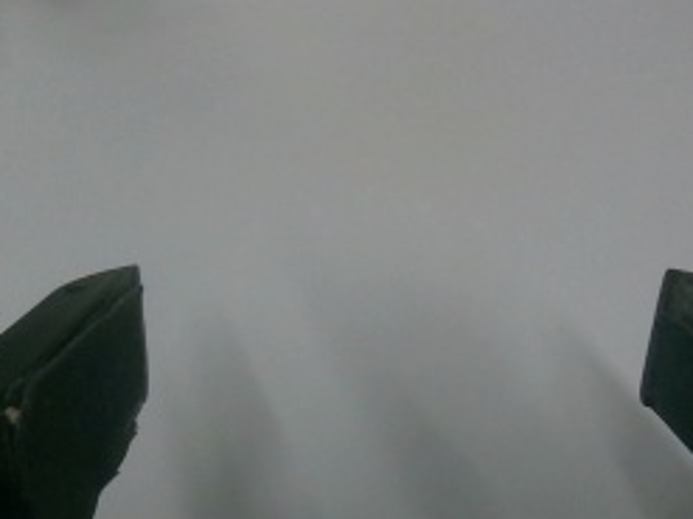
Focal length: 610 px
What's the camera depth reading for pixel column 178, row 223? Reply in plain English. Its depth is about 17.9 cm.
Would you say pixel column 587, row 178 sits under 40 cm away from the camera? (Y/N) Y.
Depth estimate for pixel column 248, row 307, please. Reply in plain English. I'd estimate 16.0 cm.
Depth to pixel column 119, row 363, please. Reply in plain English. Pixel column 119, row 363 sits about 8.3 cm away.
In terms of depth, which comes first from the camera: pixel column 382, row 91 or pixel column 147, row 439? Reply in plain English. That's pixel column 147, row 439.
What's the distance from my viewpoint to pixel column 607, row 239? Reply in plain English. Somewhere near 17.7 cm.
How long would a straight line from pixel column 178, row 223 to pixel column 119, row 363 be? Reply in plain English. Around 10.1 cm, point to point.
